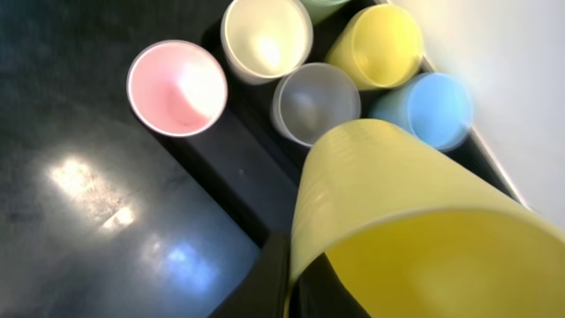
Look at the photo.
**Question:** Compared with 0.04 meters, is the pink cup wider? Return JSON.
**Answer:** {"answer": true}

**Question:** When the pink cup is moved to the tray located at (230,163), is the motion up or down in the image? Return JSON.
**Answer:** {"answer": "down"}

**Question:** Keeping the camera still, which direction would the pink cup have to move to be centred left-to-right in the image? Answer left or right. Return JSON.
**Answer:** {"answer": "right"}

